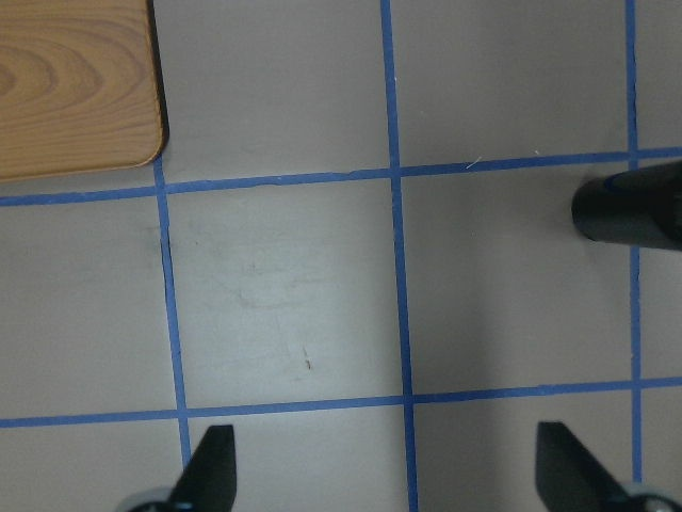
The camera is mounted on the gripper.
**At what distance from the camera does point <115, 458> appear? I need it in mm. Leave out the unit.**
535

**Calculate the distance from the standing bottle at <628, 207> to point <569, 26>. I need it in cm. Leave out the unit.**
20.7

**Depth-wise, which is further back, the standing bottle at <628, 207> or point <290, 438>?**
point <290, 438>

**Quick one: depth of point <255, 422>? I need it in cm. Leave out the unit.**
53.0

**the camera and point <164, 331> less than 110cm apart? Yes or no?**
yes

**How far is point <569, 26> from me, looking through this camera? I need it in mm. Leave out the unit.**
489

